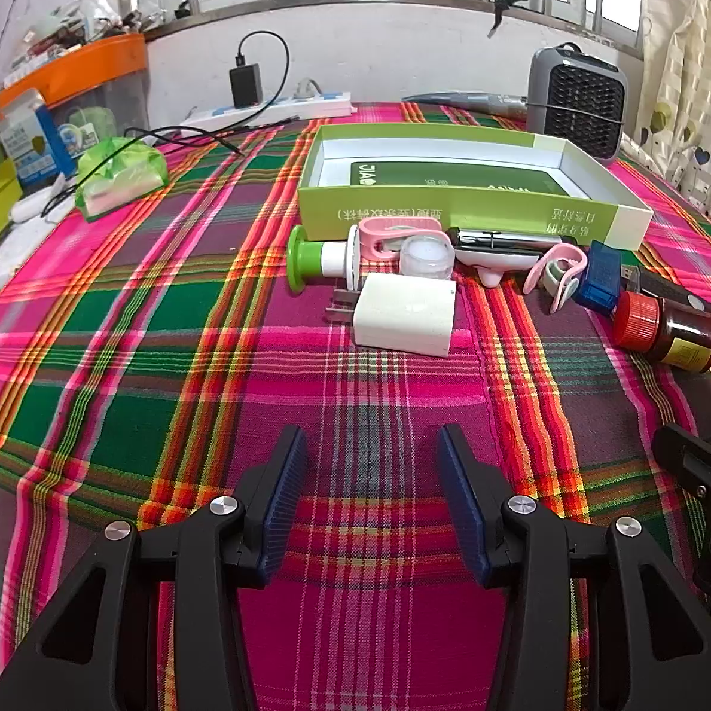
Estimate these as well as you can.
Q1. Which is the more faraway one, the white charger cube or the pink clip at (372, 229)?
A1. the pink clip

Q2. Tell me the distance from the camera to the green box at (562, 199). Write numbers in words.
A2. seven inches

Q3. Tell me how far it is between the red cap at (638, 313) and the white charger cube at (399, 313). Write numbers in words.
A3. four inches

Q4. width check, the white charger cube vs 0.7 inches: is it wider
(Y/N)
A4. Y

